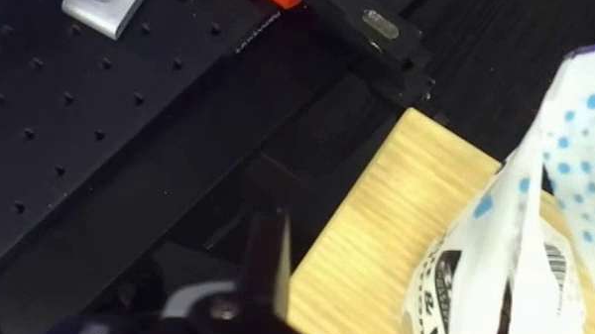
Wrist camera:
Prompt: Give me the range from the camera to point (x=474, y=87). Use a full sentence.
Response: The range from the camera to point (x=474, y=87) is 1.130 meters.

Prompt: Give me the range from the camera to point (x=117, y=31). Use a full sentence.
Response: The range from the camera to point (x=117, y=31) is 0.364 meters.

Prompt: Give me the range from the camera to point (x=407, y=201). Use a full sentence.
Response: The range from the camera to point (x=407, y=201) is 0.375 meters.

